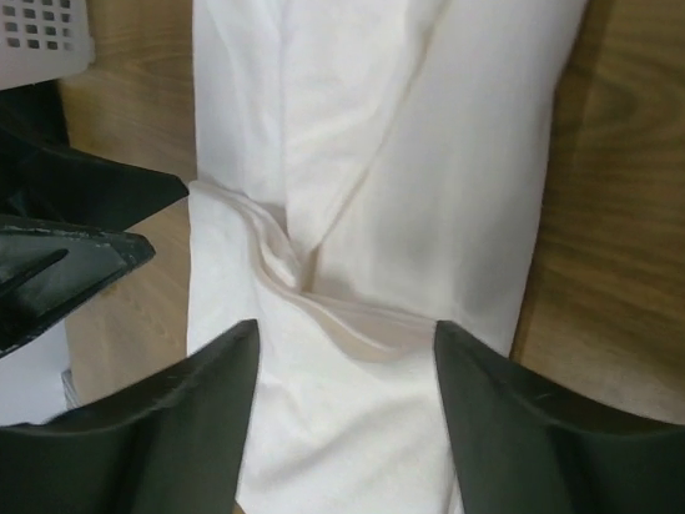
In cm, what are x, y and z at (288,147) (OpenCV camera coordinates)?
(-2.5, -5.1, 22.4)

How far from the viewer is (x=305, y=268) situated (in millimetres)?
239

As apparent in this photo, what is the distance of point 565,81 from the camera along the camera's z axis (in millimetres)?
143

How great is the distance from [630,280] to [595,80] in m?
0.061

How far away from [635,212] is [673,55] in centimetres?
4.3

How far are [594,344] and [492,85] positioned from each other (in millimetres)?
90

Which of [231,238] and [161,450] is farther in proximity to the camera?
[231,238]

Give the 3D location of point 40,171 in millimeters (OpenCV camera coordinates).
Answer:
(-182, -51, 284)

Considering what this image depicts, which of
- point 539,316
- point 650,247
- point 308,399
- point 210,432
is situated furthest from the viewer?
point 308,399

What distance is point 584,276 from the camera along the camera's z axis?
5.95 inches

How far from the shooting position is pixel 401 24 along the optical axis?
0.166 meters

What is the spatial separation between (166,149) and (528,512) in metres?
0.353

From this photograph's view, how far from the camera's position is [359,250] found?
0.696 feet

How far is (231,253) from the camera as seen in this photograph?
287 mm

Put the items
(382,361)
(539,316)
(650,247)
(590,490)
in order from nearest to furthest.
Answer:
(590,490) → (650,247) → (539,316) → (382,361)

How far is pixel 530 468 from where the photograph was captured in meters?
0.076

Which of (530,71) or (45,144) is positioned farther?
(45,144)

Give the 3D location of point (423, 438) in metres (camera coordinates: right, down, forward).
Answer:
(0.034, 0.077, 0.199)

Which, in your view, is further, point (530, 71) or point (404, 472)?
point (404, 472)

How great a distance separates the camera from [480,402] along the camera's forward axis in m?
0.104

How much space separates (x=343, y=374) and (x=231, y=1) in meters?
0.195

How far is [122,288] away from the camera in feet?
1.628

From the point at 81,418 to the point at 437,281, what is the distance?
13.6 cm
